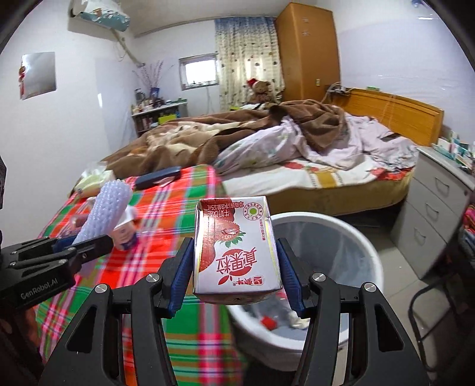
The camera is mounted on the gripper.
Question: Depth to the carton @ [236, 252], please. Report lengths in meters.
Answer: about 0.10 m

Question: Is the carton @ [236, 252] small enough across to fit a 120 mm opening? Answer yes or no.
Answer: yes

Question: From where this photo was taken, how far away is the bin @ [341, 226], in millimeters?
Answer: about 276 mm

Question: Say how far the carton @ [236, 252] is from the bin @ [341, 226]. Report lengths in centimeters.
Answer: about 26 cm

